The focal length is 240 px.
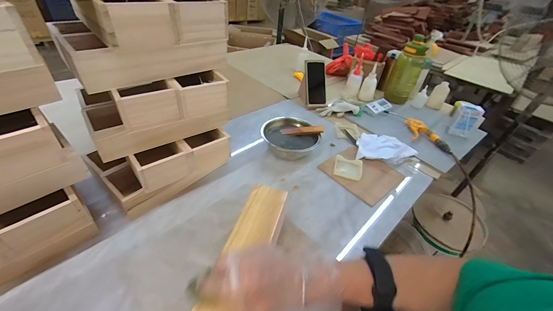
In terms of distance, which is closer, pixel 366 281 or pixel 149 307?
pixel 366 281

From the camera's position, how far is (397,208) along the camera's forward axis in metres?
0.617

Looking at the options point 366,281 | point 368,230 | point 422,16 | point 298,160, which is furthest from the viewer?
point 422,16

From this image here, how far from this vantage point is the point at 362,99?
1.109 meters

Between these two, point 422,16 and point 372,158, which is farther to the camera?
point 422,16

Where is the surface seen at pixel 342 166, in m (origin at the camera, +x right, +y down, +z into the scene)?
(0.194, 0.032, 0.712)

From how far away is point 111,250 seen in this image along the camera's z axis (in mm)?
450

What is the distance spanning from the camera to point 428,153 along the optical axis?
0.800m

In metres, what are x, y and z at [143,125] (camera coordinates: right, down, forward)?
(-0.239, -0.053, 0.436)

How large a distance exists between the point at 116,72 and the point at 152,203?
271 mm

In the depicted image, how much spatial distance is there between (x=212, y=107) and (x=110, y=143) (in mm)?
198

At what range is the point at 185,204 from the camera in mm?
546

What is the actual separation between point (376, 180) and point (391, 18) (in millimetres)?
1914

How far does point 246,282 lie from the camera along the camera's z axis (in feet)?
0.862

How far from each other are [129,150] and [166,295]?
0.275 meters

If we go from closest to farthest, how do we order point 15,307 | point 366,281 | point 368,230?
1. point 366,281
2. point 15,307
3. point 368,230

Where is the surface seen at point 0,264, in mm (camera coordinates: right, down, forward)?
(-408, 161, 358)

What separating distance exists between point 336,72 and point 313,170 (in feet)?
2.401

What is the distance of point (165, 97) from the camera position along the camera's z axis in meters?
0.433

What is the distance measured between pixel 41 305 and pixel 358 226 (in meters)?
0.589

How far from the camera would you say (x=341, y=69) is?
3.951 feet

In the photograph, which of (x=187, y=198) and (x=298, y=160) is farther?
(x=298, y=160)

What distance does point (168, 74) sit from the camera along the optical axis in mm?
464
